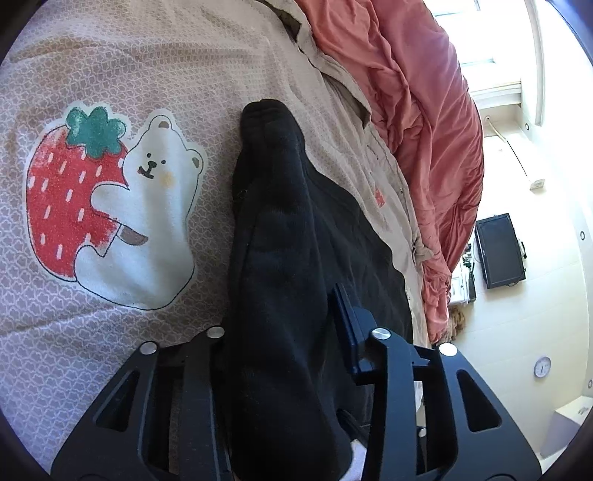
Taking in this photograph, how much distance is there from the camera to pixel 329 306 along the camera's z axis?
0.343ft

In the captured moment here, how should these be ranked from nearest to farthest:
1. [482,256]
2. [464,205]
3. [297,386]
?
1. [297,386]
2. [464,205]
3. [482,256]

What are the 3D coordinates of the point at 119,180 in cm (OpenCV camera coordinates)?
(-6.6, -2.1, 6.6)

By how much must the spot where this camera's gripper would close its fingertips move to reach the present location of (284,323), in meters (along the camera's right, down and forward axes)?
(-0.004, -0.005, -0.055)

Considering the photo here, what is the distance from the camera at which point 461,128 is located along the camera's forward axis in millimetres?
495

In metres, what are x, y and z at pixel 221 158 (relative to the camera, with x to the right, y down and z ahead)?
(-0.040, -0.042, 0.114)

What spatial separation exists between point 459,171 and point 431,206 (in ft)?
0.67

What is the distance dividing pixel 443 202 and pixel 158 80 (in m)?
0.98

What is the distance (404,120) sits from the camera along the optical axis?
0.46 meters

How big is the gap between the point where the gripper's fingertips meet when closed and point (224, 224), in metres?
0.06

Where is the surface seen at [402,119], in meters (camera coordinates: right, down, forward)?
(0.261, -0.285, 0.460)

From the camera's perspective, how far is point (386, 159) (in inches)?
19.36

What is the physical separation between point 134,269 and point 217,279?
0.04m

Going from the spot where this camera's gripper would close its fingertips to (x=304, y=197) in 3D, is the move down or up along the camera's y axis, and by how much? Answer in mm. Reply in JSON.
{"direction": "up", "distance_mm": 52}

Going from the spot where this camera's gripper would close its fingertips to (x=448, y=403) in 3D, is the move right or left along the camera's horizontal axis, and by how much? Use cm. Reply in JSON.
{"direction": "right", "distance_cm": 4.3}

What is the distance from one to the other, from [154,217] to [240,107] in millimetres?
96

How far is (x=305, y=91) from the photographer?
22.2 centimetres

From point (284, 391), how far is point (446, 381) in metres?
0.05

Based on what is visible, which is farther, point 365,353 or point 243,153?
point 243,153

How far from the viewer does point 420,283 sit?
0.79 metres

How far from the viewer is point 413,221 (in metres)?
0.64

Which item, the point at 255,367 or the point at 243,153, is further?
the point at 243,153

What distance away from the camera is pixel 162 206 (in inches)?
3.18

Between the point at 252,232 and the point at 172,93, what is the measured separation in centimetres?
8.5

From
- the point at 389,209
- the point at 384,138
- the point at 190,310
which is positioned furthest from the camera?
the point at 384,138

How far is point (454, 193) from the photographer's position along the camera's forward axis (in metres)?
0.79

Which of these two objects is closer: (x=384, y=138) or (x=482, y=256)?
(x=384, y=138)
